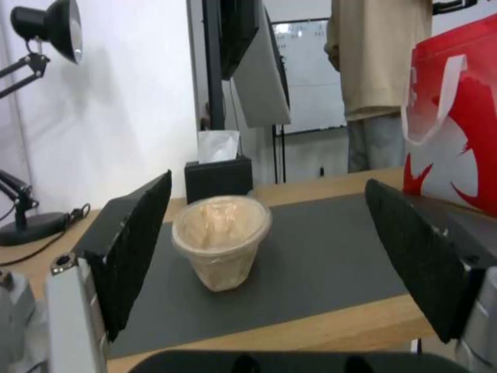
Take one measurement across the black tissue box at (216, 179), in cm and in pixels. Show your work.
Physical span ≈ 19.9 cm
Opposite edges: (185, 183), (252, 175)
Span in pixels = sqrt((252 - 185)^2 + (183 - 175)^2) = 67 px
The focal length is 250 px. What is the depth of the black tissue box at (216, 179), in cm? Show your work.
Depth = focal length * physical span / span in pixels = 250 * 19.9 / 67 = 74.3 cm
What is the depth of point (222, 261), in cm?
31.2
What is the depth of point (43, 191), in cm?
85.0
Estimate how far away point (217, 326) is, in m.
0.308
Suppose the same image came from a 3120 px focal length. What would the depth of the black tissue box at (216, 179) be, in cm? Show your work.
Depth = focal length * physical span / span in pixels = 3120 * 19.9 / 67 = 926.7 cm
